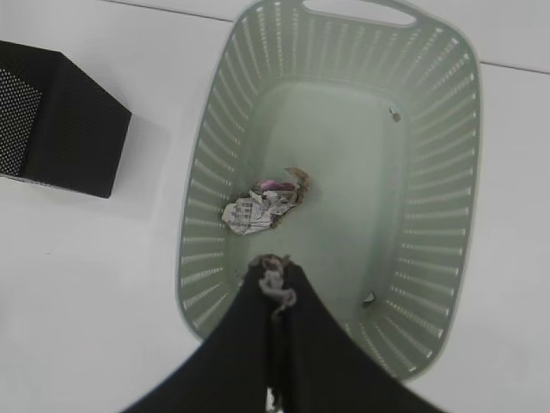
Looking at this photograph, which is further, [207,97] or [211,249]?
[211,249]

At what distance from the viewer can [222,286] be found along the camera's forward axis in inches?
11.46

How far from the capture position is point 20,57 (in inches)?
9.70

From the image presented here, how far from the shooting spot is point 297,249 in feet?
1.043

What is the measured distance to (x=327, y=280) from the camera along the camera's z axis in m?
0.315

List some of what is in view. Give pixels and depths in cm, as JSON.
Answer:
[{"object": "basket", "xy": [429, 215], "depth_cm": 27.8}]

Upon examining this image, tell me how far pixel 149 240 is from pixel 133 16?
7.25 inches

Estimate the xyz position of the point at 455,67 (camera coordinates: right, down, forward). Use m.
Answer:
(0.110, -0.075, 0.262)

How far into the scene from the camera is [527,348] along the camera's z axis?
30.7 centimetres

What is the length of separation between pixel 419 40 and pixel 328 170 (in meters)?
0.111

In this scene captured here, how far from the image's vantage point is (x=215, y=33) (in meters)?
0.346

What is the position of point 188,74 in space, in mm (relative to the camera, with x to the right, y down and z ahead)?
(-71, -93, 342)

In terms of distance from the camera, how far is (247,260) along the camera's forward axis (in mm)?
317

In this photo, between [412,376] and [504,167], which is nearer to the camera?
[412,376]

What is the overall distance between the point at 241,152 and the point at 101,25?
16.1 centimetres

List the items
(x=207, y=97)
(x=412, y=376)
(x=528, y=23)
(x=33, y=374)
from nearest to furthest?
(x=412, y=376), (x=207, y=97), (x=33, y=374), (x=528, y=23)

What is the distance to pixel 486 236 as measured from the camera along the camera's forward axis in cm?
32.0

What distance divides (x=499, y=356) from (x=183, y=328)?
9.07 inches
